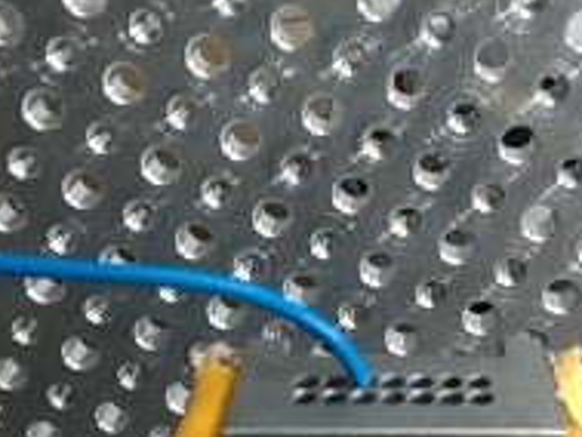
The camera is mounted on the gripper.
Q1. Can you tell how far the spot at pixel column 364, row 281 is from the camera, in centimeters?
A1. Approximately 22 cm.

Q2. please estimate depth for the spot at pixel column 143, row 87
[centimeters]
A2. Approximately 21 cm.

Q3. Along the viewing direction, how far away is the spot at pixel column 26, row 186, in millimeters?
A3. Approximately 226 mm.

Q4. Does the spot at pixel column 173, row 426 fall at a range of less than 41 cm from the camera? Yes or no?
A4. Yes.

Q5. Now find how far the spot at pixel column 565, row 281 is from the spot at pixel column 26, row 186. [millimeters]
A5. Approximately 130 mm.

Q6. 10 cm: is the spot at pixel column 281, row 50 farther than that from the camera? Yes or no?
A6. Yes.

